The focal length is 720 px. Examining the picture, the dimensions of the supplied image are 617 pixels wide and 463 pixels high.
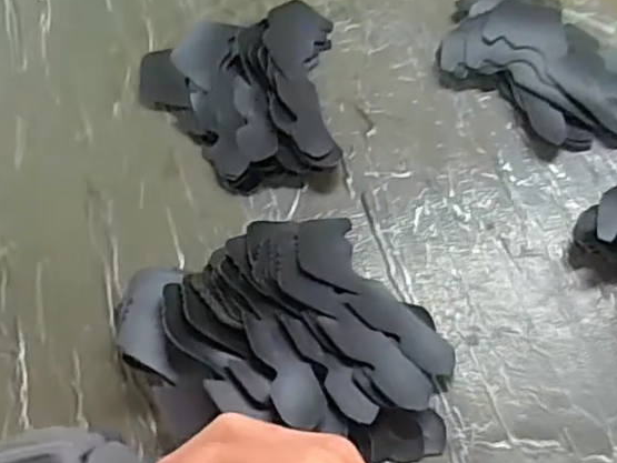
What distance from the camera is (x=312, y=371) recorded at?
420mm

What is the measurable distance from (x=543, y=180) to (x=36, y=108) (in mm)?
385

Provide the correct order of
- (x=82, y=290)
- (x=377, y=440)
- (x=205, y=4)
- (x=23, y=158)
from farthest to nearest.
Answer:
1. (x=205, y=4)
2. (x=23, y=158)
3. (x=82, y=290)
4. (x=377, y=440)

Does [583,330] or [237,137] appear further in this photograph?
[237,137]

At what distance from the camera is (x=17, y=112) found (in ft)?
1.896

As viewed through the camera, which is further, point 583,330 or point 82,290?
point 82,290

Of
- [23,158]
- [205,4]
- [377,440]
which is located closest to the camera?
[377,440]

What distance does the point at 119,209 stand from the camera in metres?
0.527

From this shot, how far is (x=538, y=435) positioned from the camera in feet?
1.347

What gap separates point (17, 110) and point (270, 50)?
0.196 metres

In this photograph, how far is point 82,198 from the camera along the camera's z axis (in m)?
0.535

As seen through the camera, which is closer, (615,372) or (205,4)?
(615,372)

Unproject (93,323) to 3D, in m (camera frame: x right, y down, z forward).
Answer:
(-0.137, 0.060, 0.484)

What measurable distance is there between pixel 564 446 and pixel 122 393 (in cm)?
27.1

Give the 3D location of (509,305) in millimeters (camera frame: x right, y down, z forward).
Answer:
(133, 49, 458)

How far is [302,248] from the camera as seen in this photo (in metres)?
0.481

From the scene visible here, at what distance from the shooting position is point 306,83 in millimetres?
564

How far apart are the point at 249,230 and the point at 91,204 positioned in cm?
11.8

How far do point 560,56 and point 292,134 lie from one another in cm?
21.6

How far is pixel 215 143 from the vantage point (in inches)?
21.30

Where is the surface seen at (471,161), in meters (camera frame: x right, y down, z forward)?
(0.121, -0.052, 0.521)

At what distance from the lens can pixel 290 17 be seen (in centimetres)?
58.2

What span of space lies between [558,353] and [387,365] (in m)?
0.111
